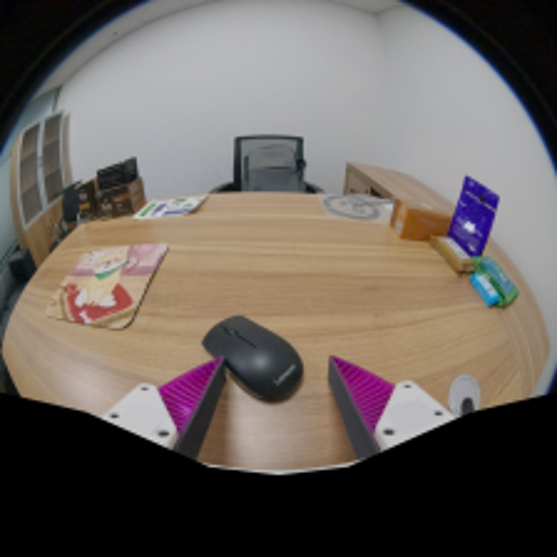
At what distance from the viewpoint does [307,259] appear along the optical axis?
13.74 inches

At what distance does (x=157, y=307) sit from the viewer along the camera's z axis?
0.848 feet

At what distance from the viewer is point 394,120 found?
1.20m

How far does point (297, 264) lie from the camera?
33.7cm

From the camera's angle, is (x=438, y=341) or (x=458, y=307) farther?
(x=458, y=307)

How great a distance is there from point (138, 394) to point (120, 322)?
0.20 m

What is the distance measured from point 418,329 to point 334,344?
12.5cm

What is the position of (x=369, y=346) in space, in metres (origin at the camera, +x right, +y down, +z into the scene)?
(0.103, 0.079, 0.224)

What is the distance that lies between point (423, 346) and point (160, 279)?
0.38 meters

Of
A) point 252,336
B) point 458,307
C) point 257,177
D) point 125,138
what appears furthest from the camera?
point 125,138

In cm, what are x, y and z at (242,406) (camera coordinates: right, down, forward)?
(-3.3, 11.8, 17.2)

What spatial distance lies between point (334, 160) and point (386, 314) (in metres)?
1.60

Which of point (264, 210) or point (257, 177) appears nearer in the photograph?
point (264, 210)

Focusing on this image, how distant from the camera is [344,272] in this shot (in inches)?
12.83

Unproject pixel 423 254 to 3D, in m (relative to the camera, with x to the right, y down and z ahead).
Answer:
(0.304, -0.047, 0.380)

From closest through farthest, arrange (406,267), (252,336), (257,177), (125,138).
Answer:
(252,336) < (406,267) < (257,177) < (125,138)

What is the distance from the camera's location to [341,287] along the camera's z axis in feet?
0.99

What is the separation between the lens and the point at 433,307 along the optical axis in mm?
269

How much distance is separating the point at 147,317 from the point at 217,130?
163.6cm

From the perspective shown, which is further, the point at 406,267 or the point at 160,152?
the point at 160,152

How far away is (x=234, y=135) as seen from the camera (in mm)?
1375

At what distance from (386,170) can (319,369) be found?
1381 mm

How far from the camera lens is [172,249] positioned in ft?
1.20
